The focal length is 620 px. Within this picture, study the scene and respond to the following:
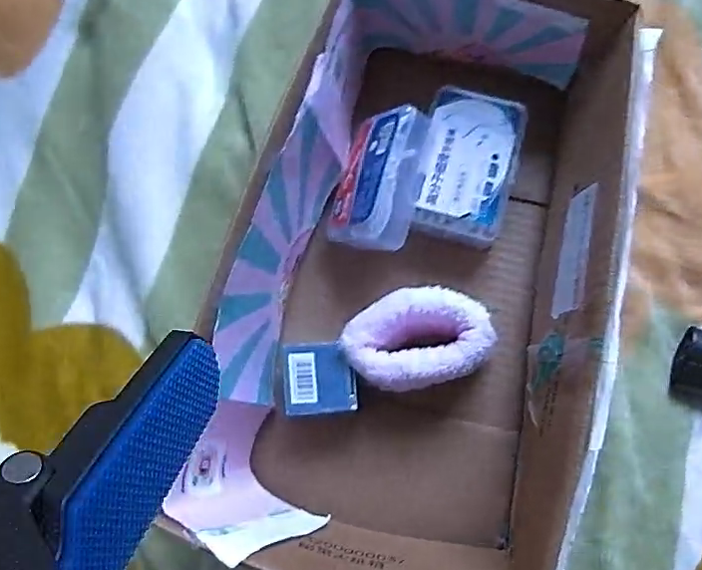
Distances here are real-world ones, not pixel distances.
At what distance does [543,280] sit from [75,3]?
382 millimetres

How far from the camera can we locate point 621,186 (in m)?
0.257

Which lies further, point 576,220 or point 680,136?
point 680,136

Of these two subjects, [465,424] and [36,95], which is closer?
[465,424]

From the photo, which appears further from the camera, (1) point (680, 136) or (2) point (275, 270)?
(1) point (680, 136)

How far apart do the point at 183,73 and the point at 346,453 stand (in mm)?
269

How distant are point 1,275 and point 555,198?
0.374 m

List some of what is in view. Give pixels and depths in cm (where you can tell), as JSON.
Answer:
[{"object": "open cardboard box", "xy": [583, 254], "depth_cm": 28.0}, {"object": "pink fluffy band", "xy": [419, 339]}, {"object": "small blue carton", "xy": [314, 404], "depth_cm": 31.5}]

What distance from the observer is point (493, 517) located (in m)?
0.322

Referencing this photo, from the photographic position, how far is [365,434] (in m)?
0.343

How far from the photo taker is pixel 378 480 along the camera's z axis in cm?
33.5

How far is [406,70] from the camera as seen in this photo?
0.382 meters

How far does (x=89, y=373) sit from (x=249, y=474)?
12.4 centimetres

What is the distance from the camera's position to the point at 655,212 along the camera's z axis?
0.356 m

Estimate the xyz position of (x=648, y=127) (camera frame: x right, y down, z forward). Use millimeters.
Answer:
(197, -102, 365)

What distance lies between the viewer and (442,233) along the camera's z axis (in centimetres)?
35.2

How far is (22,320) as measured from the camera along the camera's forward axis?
1.242 ft

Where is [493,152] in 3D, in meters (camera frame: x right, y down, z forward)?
(0.080, -0.075, 0.337)
